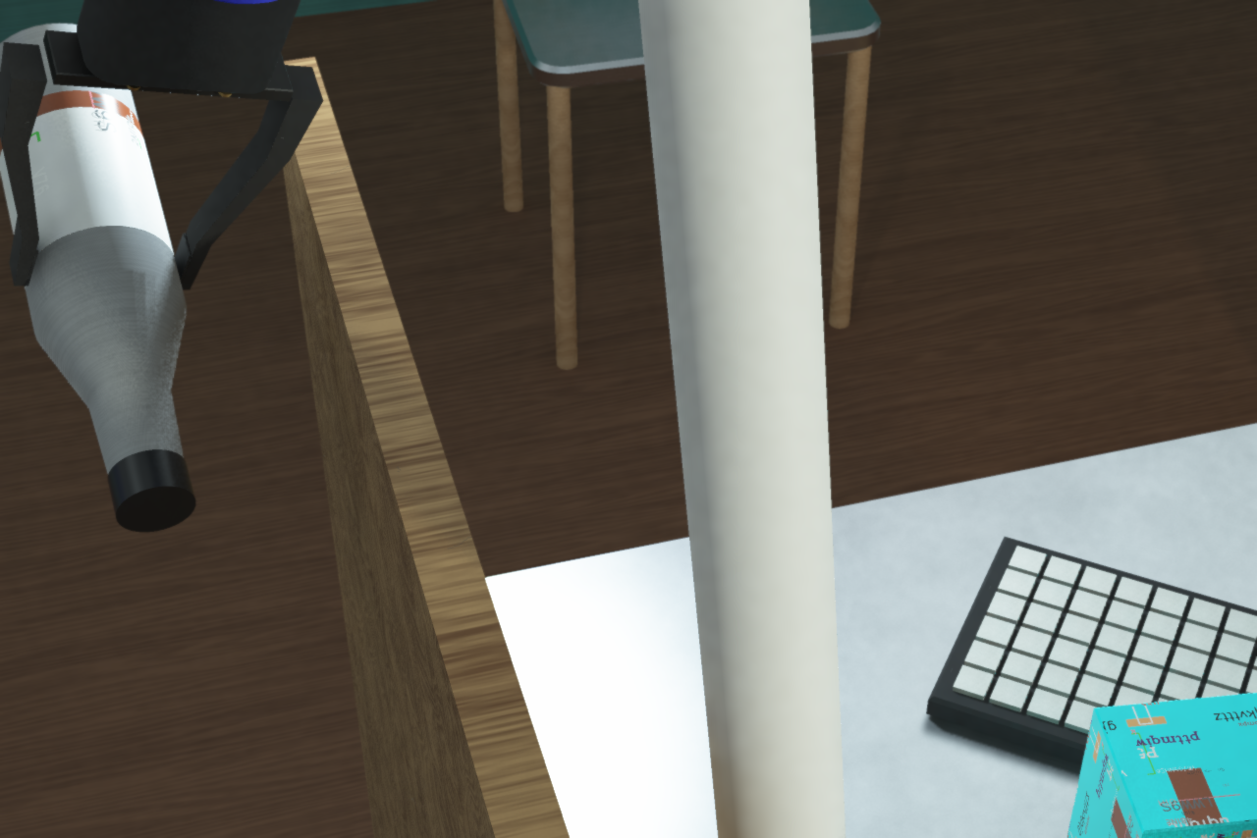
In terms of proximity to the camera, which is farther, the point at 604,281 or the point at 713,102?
the point at 604,281

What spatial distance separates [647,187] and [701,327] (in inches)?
101.40

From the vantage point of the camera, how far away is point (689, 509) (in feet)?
1.83

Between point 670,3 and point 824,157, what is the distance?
8.848ft

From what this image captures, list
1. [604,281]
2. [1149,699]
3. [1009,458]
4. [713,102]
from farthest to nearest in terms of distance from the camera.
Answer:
[604,281] > [1009,458] > [1149,699] > [713,102]

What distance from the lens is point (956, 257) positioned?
292.6 centimetres

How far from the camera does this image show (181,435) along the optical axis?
263.9 cm

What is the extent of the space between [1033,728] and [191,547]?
164.3 centimetres

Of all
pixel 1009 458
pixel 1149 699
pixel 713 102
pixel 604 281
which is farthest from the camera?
pixel 604 281

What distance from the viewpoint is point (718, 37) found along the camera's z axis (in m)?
0.46

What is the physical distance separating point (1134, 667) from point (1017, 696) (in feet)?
0.21

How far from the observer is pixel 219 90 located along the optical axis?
0.74 metres

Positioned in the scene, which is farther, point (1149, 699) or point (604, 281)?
point (604, 281)

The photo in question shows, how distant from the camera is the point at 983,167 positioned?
310.3 centimetres

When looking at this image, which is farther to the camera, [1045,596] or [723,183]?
[1045,596]

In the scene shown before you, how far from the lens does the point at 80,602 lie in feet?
7.90

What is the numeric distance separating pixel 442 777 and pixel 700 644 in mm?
153

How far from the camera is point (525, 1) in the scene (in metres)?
2.56

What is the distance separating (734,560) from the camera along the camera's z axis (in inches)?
21.68

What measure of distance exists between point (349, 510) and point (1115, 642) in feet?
1.31

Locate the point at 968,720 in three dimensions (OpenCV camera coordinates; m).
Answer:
(0.169, 0.150, 1.019)

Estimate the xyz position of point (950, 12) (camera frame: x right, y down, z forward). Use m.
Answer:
(0.542, -0.686, 3.464)

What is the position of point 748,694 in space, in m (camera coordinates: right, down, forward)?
(0.034, 0.077, 0.578)
